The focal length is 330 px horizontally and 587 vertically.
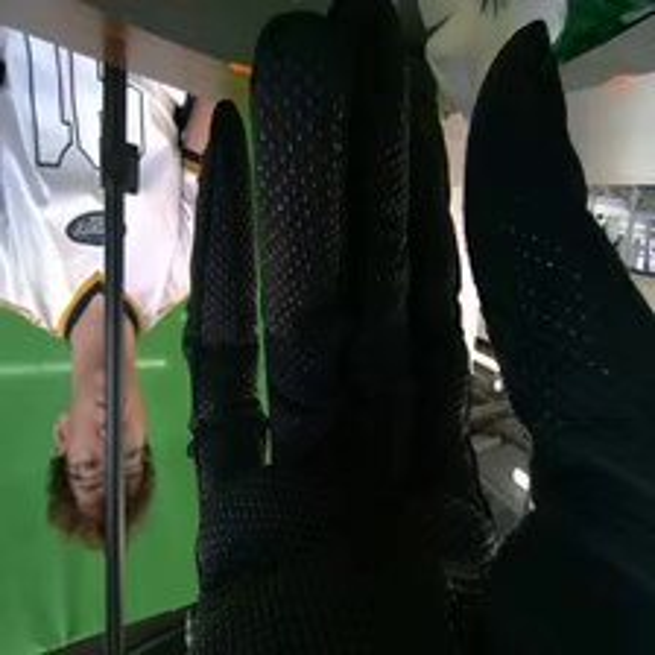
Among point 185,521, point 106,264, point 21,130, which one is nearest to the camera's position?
point 106,264

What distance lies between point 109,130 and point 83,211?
0.400m

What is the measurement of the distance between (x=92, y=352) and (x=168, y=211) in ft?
0.750

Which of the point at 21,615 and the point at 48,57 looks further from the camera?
the point at 21,615

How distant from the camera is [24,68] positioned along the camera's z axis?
0.585 m

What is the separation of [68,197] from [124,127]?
1.300ft

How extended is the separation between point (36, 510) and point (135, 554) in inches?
14.43

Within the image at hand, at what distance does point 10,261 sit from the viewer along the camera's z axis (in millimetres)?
612

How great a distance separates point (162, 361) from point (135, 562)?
0.518 m

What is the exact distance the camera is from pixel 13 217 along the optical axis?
604 mm

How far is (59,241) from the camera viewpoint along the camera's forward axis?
2.126ft

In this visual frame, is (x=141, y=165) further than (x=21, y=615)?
No

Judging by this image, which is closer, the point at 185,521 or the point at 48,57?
the point at 48,57

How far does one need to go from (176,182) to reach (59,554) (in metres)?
1.083

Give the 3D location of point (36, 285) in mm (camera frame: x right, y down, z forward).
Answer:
(-574, -44, 638)

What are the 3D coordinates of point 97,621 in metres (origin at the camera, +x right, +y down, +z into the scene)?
(-0.971, 0.696, 1.365)

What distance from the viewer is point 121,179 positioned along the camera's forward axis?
0.365m

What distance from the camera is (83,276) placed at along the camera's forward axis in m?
0.681

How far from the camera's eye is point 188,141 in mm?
723

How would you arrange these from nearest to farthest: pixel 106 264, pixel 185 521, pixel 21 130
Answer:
pixel 106 264, pixel 21 130, pixel 185 521

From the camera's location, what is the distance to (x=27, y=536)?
46.24 inches

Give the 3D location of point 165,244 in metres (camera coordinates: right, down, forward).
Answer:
(-0.375, -0.103, 0.746)

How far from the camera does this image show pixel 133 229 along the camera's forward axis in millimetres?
699
